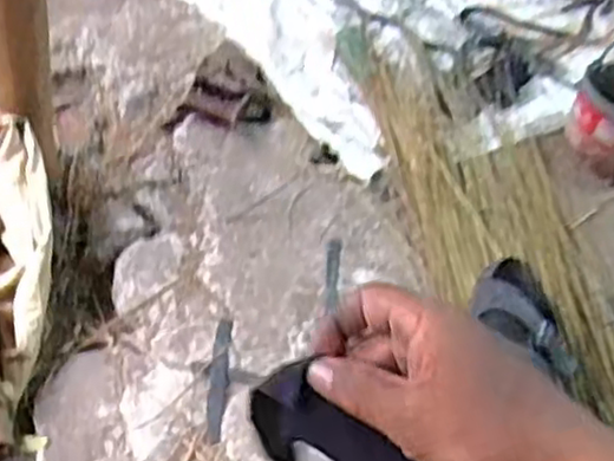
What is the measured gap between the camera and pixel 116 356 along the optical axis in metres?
0.847

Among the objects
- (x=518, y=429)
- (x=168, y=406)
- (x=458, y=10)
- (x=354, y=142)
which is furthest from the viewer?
(x=458, y=10)

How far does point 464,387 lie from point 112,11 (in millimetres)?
1013

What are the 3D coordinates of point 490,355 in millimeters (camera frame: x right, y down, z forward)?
(80, 54, 356)

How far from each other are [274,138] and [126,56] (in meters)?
0.261

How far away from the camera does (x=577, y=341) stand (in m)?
0.898

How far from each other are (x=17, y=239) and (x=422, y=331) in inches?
24.21

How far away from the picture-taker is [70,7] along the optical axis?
1219mm

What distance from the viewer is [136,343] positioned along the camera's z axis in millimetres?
857

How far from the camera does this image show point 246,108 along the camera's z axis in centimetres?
106.4

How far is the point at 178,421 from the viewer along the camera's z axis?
2.600 ft

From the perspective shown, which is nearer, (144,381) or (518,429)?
(518,429)

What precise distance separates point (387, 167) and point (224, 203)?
21.3 cm

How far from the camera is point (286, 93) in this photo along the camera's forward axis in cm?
110.2

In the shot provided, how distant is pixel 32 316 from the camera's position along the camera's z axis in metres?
0.822

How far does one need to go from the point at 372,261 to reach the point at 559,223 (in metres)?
0.250

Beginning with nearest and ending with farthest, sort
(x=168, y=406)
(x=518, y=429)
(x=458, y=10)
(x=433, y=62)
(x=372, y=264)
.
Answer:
(x=518, y=429) → (x=168, y=406) → (x=372, y=264) → (x=433, y=62) → (x=458, y=10)

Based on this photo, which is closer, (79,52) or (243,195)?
(243,195)

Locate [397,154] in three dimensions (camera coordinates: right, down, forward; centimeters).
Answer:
(11.4, -9.6, 104.4)

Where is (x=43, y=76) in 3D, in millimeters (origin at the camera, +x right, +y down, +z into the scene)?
(-282, -164, 870)

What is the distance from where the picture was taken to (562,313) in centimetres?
92.6

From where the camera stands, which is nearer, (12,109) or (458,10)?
(12,109)

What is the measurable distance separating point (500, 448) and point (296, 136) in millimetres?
752
